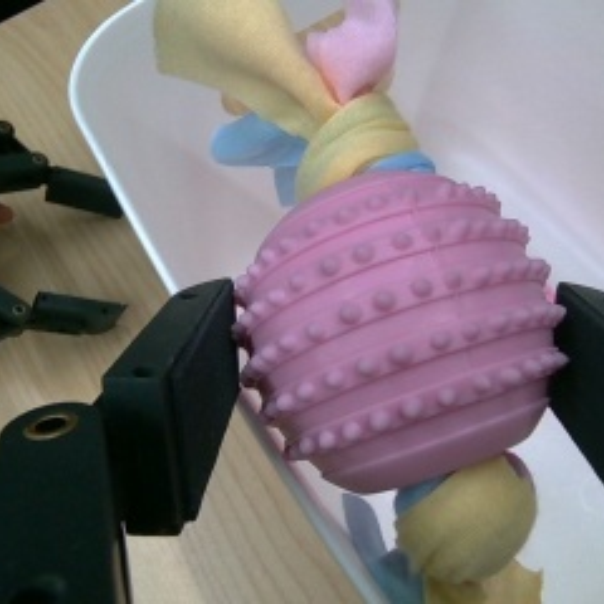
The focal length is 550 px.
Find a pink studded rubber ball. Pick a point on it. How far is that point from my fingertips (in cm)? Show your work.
Where the fingertips would meet: pixel (392, 333), depth ≈ 11.2 cm
Pink studded rubber ball: pixel (398, 318), depth ≈ 7.9 cm
Ahead = object depth − fingertip depth = 7.9 − 11.2 = -3.3 cm
Right of the fingertips ≈ -0.2 cm
Down from the fingertips ≈ -0.4 cm
Total distance = √(ahead² + right² + down²) = √((-3.3)² + (-0.2)² + (-0.4)²) = 3.3 cm
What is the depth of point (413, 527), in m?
0.083
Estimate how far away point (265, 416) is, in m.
0.088
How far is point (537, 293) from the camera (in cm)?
8.9
